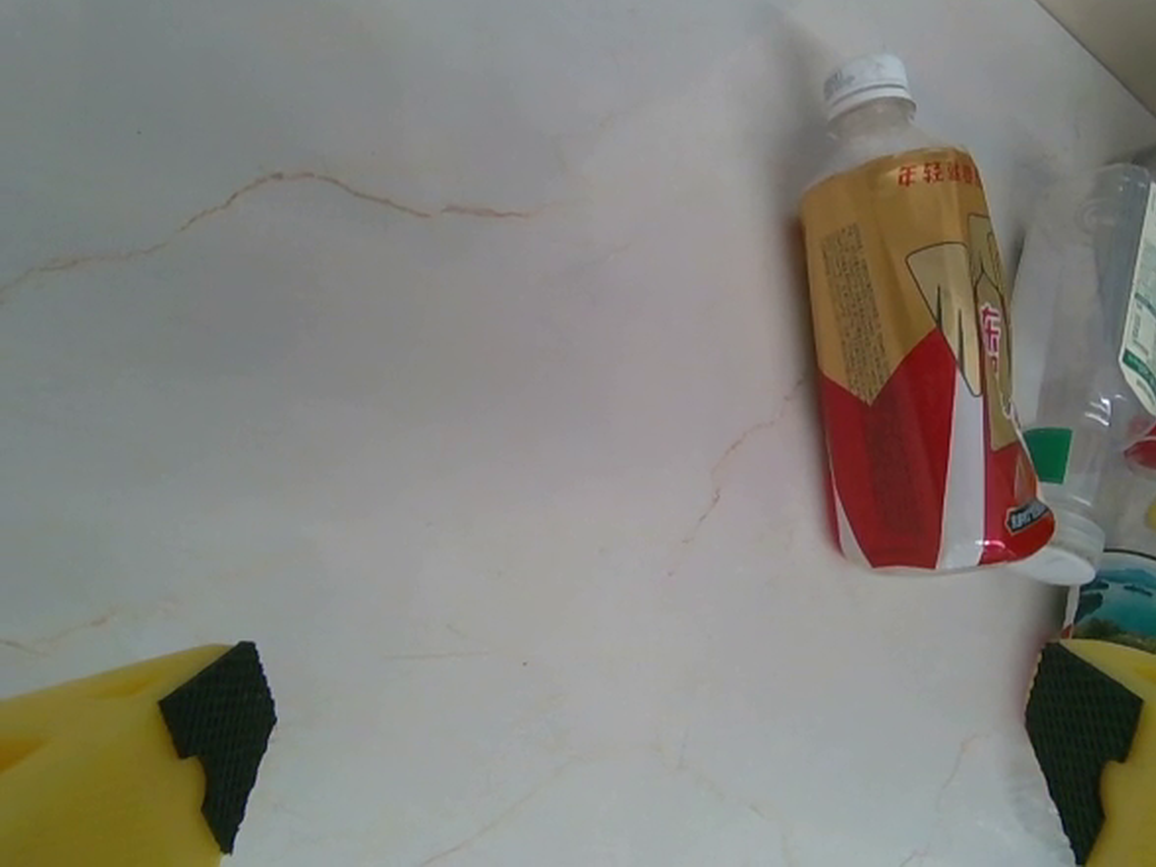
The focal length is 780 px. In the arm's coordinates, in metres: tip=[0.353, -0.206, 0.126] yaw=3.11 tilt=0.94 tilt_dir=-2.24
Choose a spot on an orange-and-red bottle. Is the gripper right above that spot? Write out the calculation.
Orange-and-red bottle: at (915, 376)
Spot straight below the gripper: (345, 642)
Gap right in the picture ~ 0.158 m
Gap up in the picture ~ 0.077 m
Picture right, in the arm's axes = (cos(yaw), sin(yaw)) = (cos(3.11), sin(3.11)) = (-1.000, 0.032)
Picture up, in the arm's axes = (-sin(yaw), cos(yaw)) = (-0.032, -1.000)
Move = gap right * picture right + gap up * picture up = 0.158 * (-1.000, 0.032) + 0.077 * (-0.032, -1.000) = (-0.160, -0.072) m
New position = tip + move = (0.353, -0.206) + (-0.160, -0.072) = (0.193, -0.278) m
Distance to move = sqrt((-0.160)**2 + (-0.072)**2) = 0.175 m
Lined up (within 0.02 m)? 0.175 >= 0.02, so no
